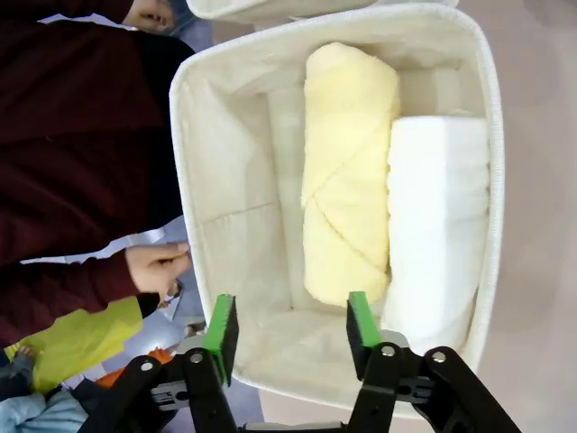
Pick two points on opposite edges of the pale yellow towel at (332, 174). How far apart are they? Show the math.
Real size ≈ 7.1 cm
Edge pixels: (303, 172), (387, 178)
Apparent size = √((387 − 303)² + (178 − 172)²) = 84 px
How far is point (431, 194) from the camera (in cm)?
21.0
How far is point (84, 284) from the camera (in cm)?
39.7
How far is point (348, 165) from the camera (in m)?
0.251
